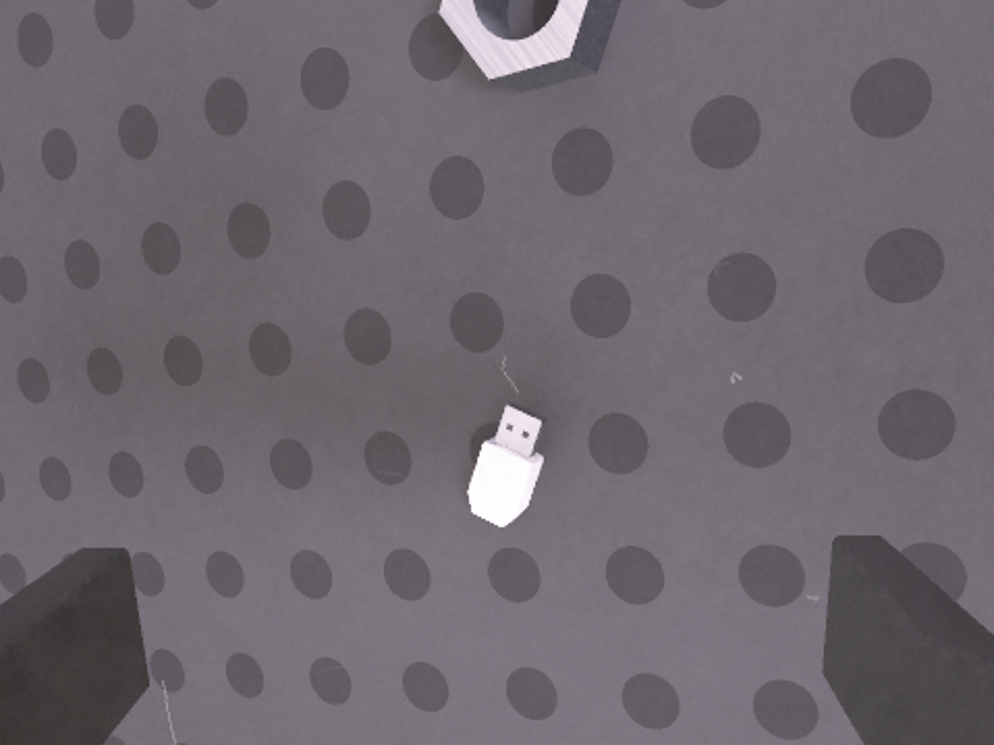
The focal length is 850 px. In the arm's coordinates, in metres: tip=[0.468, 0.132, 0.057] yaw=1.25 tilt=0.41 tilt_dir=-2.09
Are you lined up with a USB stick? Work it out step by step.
USB stick: pixel (507, 467)
Spot straight below the gripper: (679, 449)
Offset right in the picture ~ -0.047 m
Offset up in the picture ~ -0.006 m
Picture right, in the arm's axes = (cos(yaw), sin(yaw)) = (cos(1.25), sin(1.25)) = (0.315, 0.949)
Picture up, in the arm's axes = (-sin(yaw), cos(yaw)) = (-0.949, 0.315)
Move = offset right * picture right + offset up * picture up = -0.047 * (0.315, 0.949) + (-0.006) * (-0.949, 0.315) = (-0.009, -0.046) m
Goal = tip + move = (0.468, 0.132) + (-0.009, -0.046) = (0.459, 0.086) m
Length of the move = sqrt((-0.009)**2 + (-0.046)**2) = 0.047 m
Lined up (within 0.02 m)? 0.047 >= 0.02, so no
